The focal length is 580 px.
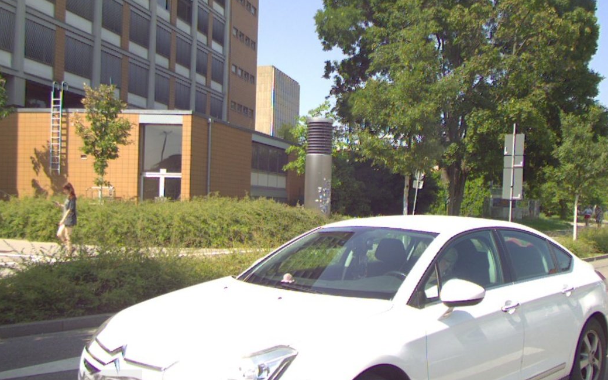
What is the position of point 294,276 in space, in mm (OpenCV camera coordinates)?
(-67, 556, 3883)

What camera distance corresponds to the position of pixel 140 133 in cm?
2561

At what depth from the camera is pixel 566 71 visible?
31.7 metres

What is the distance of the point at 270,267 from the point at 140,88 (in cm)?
4067

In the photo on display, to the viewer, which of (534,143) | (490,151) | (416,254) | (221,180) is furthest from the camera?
(534,143)

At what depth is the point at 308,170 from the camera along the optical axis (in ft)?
67.4

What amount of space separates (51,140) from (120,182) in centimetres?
385

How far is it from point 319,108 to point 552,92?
16.2 meters

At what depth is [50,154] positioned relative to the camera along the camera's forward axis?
25.9 meters

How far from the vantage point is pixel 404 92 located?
13.9 m

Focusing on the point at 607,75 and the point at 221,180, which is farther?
the point at 607,75

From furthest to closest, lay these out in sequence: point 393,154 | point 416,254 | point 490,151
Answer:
point 490,151
point 393,154
point 416,254

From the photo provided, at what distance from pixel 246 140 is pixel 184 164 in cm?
575

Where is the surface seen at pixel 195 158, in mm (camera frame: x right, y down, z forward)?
(-4807, -1306, 25323)

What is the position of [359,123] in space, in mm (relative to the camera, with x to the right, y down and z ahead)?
(1215, -1433, 13307)

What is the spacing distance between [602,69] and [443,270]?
107ft

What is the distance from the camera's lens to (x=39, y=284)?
285 inches

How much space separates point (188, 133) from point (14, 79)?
12245mm

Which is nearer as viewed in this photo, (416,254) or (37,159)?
(416,254)

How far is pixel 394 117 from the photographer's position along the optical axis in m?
13.1

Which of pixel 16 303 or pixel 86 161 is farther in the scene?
pixel 86 161

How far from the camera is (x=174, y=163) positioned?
29062mm

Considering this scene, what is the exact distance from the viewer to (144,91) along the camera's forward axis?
43.2 metres
